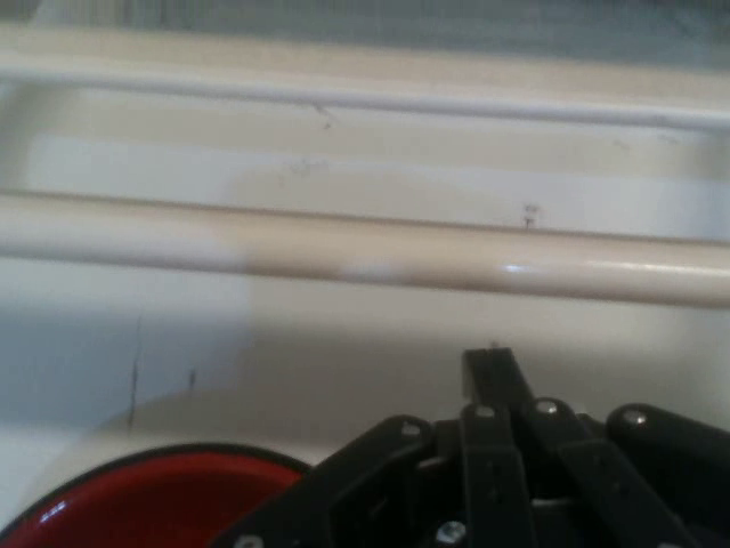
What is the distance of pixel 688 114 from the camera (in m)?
0.17

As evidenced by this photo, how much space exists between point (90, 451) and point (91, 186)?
0.427 feet

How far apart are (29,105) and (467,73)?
0.28m

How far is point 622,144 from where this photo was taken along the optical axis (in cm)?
35.7

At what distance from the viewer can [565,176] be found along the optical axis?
1.138ft

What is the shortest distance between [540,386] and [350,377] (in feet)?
0.26

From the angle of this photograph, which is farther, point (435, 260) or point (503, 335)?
point (503, 335)

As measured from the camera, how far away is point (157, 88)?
0.554ft

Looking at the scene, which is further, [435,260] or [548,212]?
[548,212]

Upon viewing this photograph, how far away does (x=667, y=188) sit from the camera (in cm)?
34.4

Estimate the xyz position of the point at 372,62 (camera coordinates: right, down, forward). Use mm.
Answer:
(2, -53, 172)

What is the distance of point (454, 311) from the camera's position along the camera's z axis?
0.31m

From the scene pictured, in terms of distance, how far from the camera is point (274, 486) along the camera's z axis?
21.8 cm

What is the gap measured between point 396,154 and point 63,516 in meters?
0.22

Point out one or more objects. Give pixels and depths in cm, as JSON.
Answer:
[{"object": "door handle", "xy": [365, 244], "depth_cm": 17.1}, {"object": "red plate", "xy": [161, 502], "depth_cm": 22.5}]

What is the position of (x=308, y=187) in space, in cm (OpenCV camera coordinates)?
(-2.8, -4.2, 34.0)

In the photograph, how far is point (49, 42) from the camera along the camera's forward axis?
0.562ft

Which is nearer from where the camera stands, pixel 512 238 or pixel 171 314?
pixel 512 238
